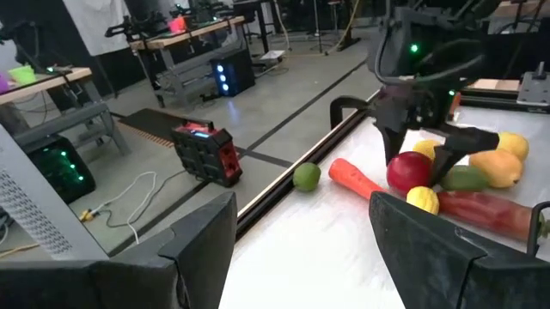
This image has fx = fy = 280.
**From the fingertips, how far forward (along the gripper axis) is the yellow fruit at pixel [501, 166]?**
Along the gripper's pointing direction, the yellow fruit at pixel [501, 166] lies ahead of the fingertips by 27.2 centimetres.

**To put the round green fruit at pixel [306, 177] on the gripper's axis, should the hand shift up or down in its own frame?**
In the tool frame, the vertical direction toward the round green fruit at pixel [306, 177] is down.

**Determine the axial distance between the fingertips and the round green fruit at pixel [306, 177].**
Along the gripper's pointing direction, the round green fruit at pixel [306, 177] lies ahead of the fingertips by 33.9 centimetres.

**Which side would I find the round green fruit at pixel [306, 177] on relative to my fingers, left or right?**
Aligning the TCP with the round green fruit at pixel [306, 177] requires a shift to the right.

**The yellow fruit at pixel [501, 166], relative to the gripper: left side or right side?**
From the hand's current position, the yellow fruit at pixel [501, 166] is to the right.

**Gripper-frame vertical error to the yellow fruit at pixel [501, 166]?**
The gripper's vertical error to the yellow fruit at pixel [501, 166], expressed in its own frame, is 9.2 centimetres down.

